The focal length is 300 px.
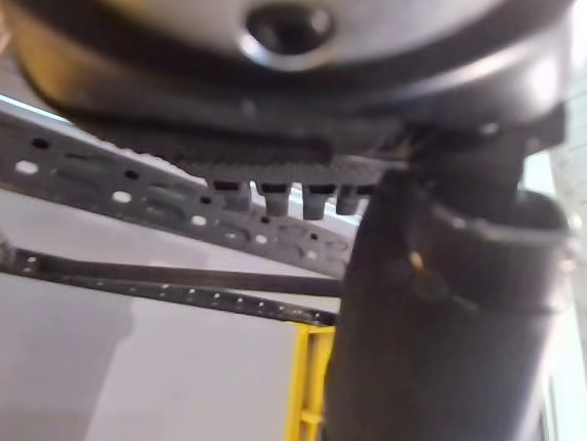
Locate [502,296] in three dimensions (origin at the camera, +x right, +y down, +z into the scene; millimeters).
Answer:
(33, 12, 46)

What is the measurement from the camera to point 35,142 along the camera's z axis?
212mm

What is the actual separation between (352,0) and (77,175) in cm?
23.5

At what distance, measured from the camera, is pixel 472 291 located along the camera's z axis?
0.047m

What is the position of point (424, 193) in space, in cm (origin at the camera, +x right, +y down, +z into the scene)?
(2.2, -0.4, 5.0)

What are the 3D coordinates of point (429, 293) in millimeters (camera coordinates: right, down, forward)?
(23, 12, 50)

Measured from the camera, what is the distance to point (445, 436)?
0.167 ft

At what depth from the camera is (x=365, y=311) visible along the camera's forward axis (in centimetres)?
5.8

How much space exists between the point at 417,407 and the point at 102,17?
0.077 m

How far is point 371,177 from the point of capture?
6.3 centimetres

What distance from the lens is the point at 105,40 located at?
0.043 m

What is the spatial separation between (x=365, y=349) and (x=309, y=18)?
0.056 meters

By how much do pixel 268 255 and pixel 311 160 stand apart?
0.235 metres

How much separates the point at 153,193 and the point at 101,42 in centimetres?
21.2

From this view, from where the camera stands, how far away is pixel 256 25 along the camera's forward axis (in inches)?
1.70

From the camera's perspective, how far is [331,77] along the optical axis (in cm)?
4.5

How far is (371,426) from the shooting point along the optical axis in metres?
0.058

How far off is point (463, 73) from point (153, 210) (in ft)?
0.767
